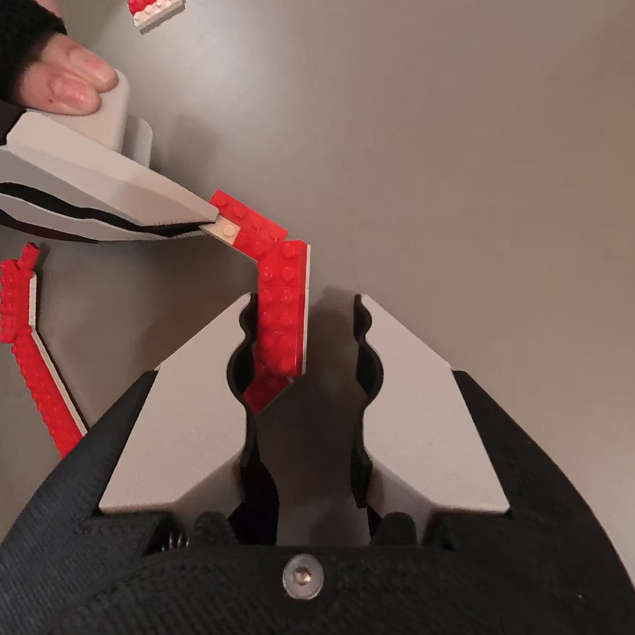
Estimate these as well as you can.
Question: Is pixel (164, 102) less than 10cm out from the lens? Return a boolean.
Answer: false

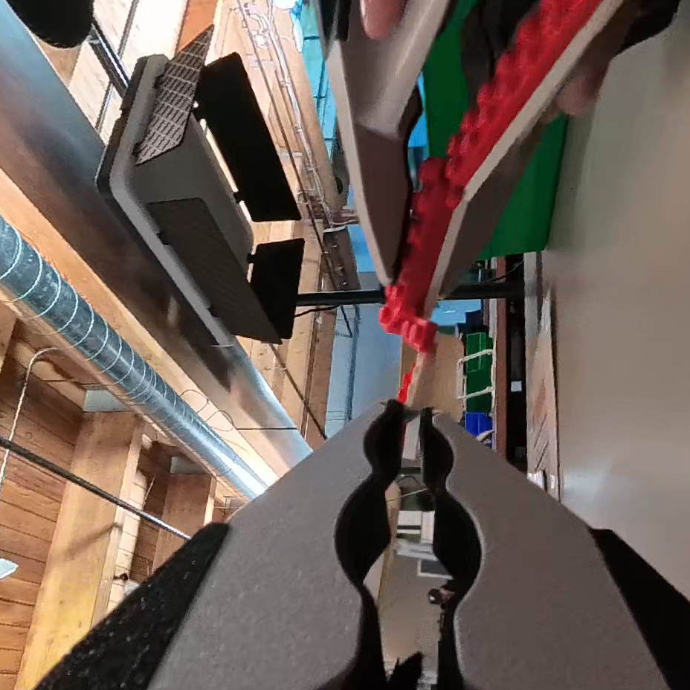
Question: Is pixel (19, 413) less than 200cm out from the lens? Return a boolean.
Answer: false

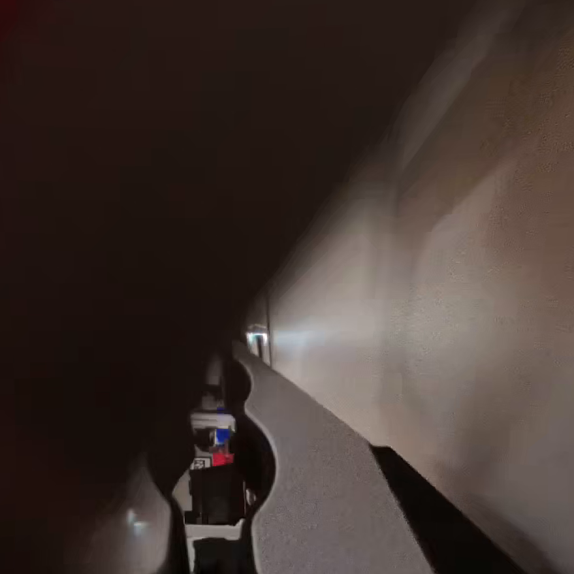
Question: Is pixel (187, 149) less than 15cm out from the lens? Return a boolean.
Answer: true

